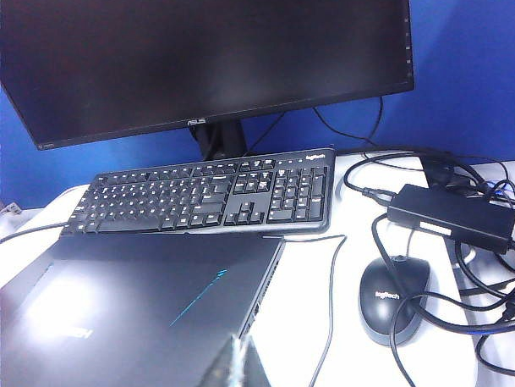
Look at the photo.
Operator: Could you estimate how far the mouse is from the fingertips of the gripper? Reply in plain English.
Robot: The gap between the jaw tips and the mouse is about 10in.
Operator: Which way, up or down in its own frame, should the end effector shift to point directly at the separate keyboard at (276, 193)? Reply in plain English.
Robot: For pointing at the separate keyboard at (276, 193), the required vertical shift in the end effector's frame is down.
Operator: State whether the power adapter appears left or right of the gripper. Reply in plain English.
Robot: Relative to my fingers, the power adapter is on my right.
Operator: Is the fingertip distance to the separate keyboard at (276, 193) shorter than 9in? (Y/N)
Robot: N.
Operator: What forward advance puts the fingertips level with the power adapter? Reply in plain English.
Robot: Ignoring sideways offset, the power adapter is ahead of the fingertips along the approach axis by 11in.
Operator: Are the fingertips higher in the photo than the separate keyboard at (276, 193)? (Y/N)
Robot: N.
